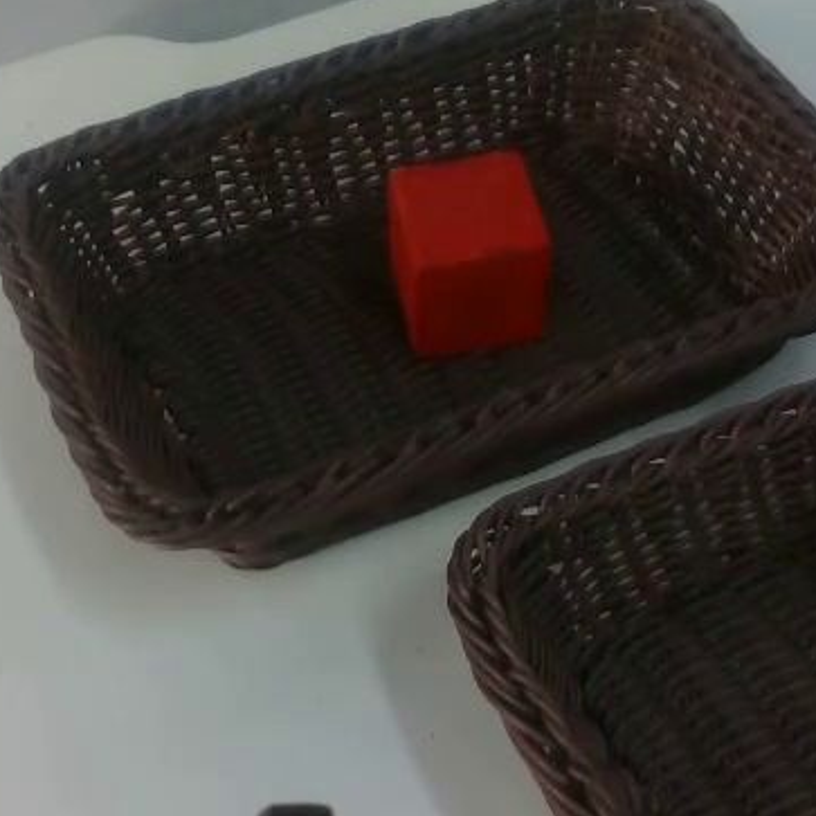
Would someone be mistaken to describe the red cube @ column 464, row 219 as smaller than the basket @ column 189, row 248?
No

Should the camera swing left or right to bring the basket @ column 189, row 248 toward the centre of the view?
Left

